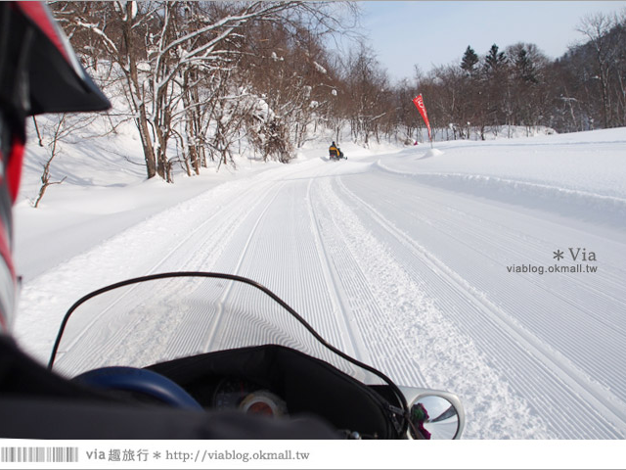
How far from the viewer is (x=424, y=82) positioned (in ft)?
69.5

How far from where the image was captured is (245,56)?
12.9 m

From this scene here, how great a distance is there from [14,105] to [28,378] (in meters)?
0.39

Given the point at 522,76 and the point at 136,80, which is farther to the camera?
the point at 522,76

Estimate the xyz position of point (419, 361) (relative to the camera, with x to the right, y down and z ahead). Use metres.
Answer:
(0.72, 0.85, 2.57)

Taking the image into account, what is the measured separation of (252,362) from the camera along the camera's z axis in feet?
4.63

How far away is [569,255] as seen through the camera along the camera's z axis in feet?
13.9

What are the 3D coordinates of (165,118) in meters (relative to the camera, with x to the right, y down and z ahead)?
(-5.63, -4.43, 14.52)

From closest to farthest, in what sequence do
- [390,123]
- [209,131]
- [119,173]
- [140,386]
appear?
[140,386]
[119,173]
[209,131]
[390,123]

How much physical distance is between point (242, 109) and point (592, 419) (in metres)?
21.6

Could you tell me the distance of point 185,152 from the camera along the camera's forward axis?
16.8 meters

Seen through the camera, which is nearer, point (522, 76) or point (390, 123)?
point (522, 76)

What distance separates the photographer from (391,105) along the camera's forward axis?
4731 cm

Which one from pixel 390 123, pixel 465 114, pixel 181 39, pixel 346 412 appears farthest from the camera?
pixel 390 123

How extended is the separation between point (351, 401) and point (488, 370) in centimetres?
169

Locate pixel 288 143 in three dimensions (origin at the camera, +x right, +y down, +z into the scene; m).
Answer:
(-2.04, -7.48, 31.07)

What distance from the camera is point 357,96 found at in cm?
4632

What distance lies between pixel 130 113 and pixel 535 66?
18946mm

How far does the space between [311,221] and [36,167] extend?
1364 centimetres

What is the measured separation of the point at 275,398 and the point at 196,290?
0.56m

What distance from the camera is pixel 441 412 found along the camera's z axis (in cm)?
125

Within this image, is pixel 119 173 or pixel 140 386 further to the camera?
pixel 119 173

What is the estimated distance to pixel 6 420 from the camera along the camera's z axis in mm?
486
